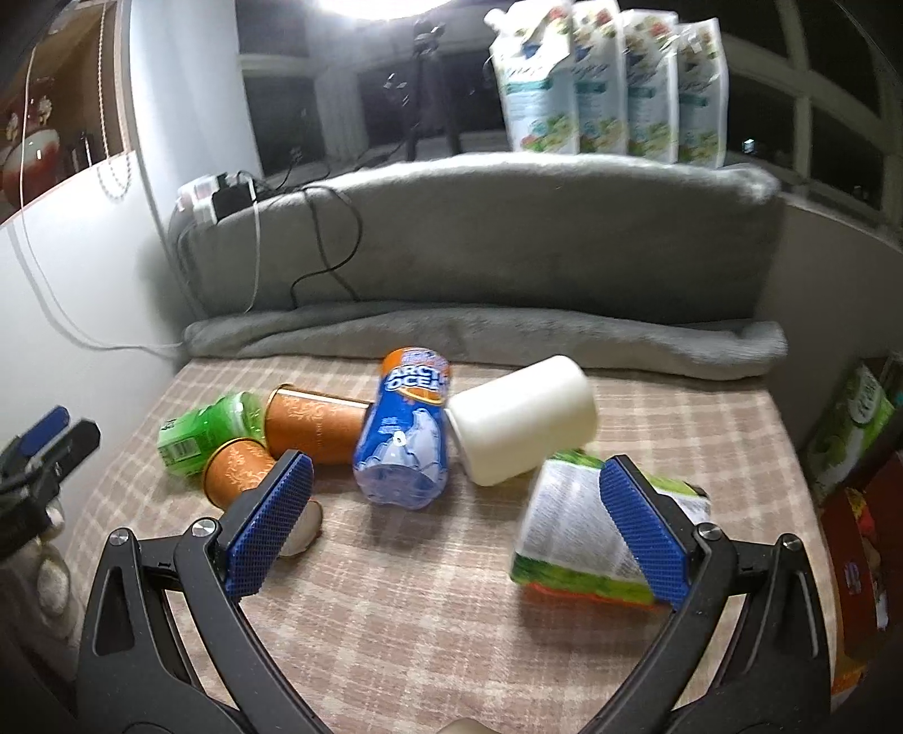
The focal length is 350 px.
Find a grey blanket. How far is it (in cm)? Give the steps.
Pixel: (484, 335)
Opposite edges: (484, 363), (487, 307)
Span in pixels = sqrt((487 - 484)^2 + (363 - 307)^2) = 56 px
True span: about 5.8 cm
Distance from the camera = focal length * true span / span in pixels = 350 * 5.8 / 56 = 36.2 cm
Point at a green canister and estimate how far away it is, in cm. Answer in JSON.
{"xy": [189, 439], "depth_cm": 25.4}
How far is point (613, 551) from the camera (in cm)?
13.1
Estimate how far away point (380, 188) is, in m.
0.323
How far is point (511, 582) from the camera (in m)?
0.189
